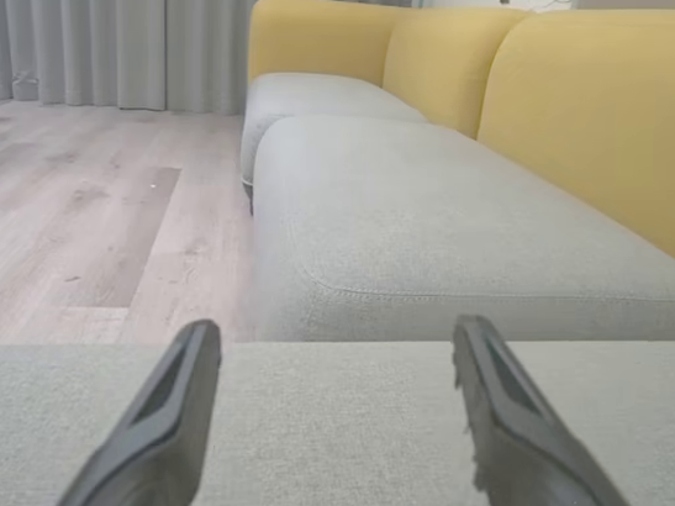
Q1. How far is point (45, 259) away from point (550, 151), in feet?
A1. 3.9 feet.

Q2. In terms of distance from the camera, does point (338, 78) exceed point (270, 436)?
A2. Yep.

Q3. distance camera point (257, 404)
Report lengths in feet.
A3. 1.2 feet.

Q4. What's the depth to point (510, 212), in feet?
A4. 2.9 feet.

Q5. For point (45, 259) and point (27, 83), which is farther from the camera?
A5. Point (27, 83).

Q6. Estimate depth: point (550, 151). Report lengths in feet.
A6. 4.3 feet.

